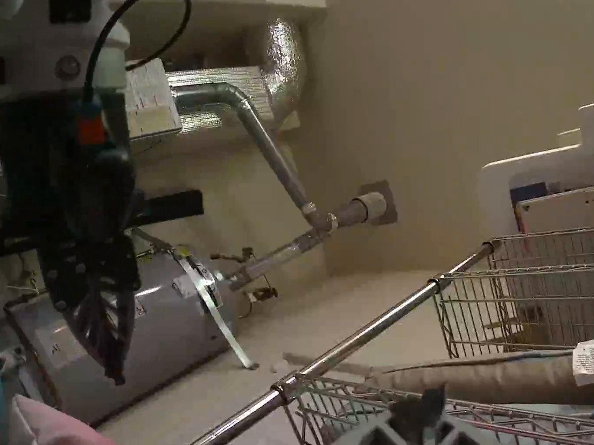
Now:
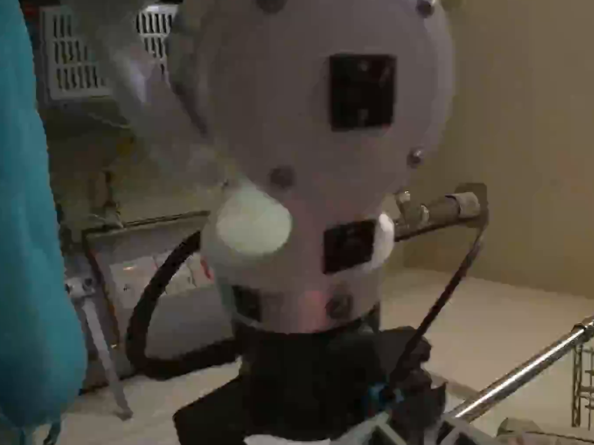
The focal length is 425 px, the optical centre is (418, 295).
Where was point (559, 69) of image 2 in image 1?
[427, 60]
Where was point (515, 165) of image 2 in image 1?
[407, 158]
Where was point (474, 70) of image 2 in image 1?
[351, 77]
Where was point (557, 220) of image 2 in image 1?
[456, 201]
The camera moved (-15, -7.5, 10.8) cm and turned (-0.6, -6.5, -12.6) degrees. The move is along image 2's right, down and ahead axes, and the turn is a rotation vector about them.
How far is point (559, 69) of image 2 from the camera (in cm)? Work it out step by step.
In image 1: (427, 60)
Lens distortion: too large to triangulate
Depth by eye ~ 210.2 cm
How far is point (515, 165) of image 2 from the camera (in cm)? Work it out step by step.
In image 1: (407, 158)
Lens distortion: small
Corrected for the turn = (407, 158) rotated by (0.6, 6.5, 12.6) degrees = (486, 158)
Shift in x = 486 - 515 = -29 px
Pixels from centre = 486 - 418 = 68 px
Depth = (focal length * move right - pixels from centre * move ahead) / shift = (425 * (-15) - 68 * 10.8) / (-29) = (-6375 - 734.4) / (-29) = -7109.4 / (-29) = 245.2 cm
